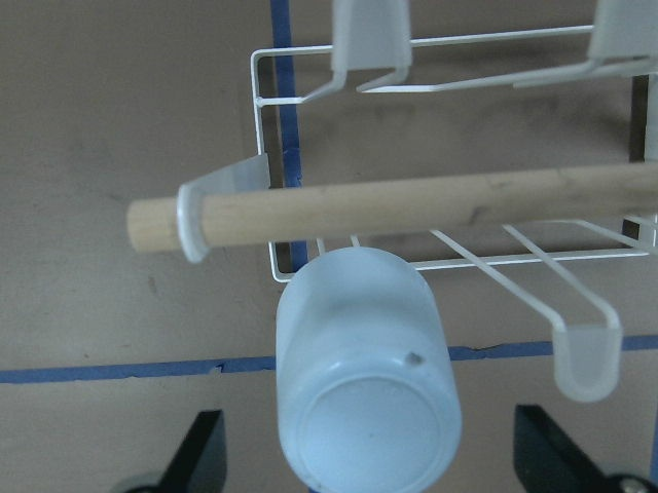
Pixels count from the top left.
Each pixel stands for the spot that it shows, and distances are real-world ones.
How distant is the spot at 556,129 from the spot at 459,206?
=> 20.5 cm.
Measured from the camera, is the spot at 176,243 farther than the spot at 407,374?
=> Nope.
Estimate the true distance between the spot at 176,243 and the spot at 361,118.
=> 18.6 cm.
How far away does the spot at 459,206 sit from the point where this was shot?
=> 11.3 cm.
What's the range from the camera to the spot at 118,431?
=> 32.3 cm.
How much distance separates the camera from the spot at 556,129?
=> 28.0 cm.
